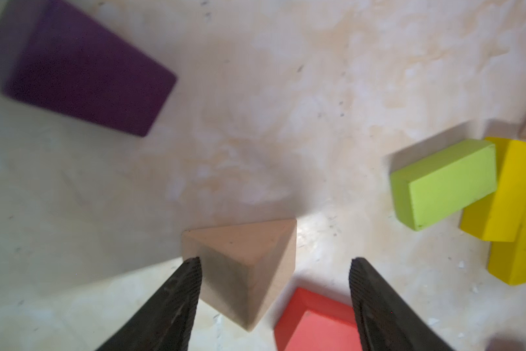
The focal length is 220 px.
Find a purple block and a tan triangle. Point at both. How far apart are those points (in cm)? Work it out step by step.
Purple block: pixel (81, 72), depth ≈ 6.7 cm
Tan triangle: pixel (244, 265), depth ≈ 8.2 cm
Difference across the image ≈ 7.9 cm
Depth difference = 8.2 - 6.7 = 1.5 cm
Total distance = sqrt(difference across the image^2 + depth difference^2) = sqrt(7.9^2 + 1.5^2) = 8.0 cm
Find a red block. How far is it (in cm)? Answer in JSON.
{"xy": [317, 327], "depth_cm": 11.6}
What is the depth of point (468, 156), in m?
0.122
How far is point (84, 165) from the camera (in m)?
0.090
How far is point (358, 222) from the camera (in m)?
0.129
